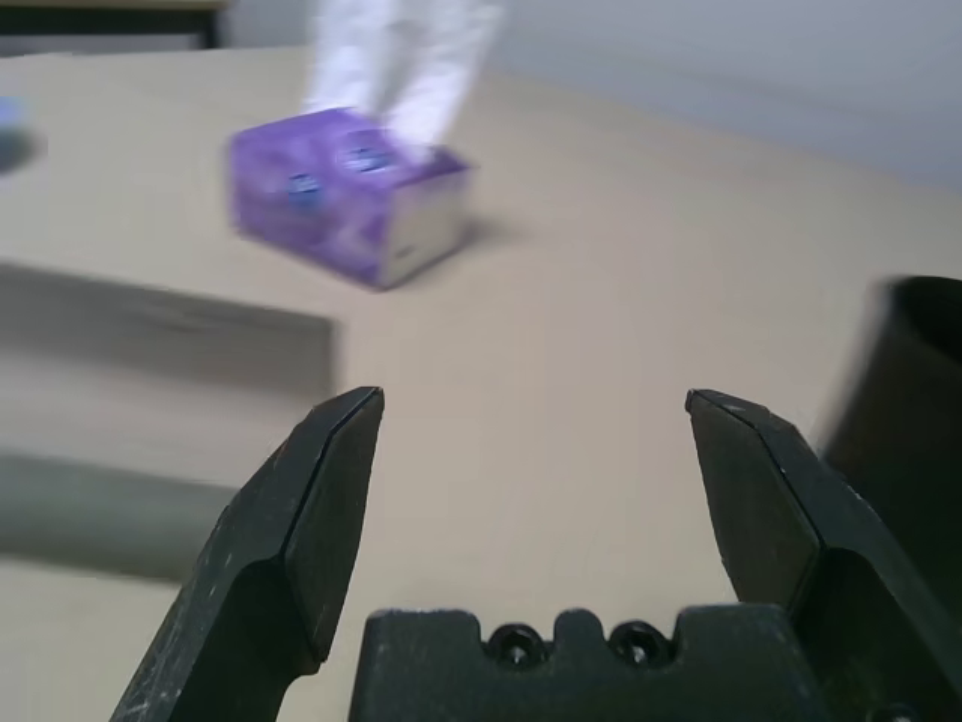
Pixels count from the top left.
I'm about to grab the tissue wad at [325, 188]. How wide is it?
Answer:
8.6 centimetres.
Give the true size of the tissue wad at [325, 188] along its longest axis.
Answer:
15.3 centimetres.
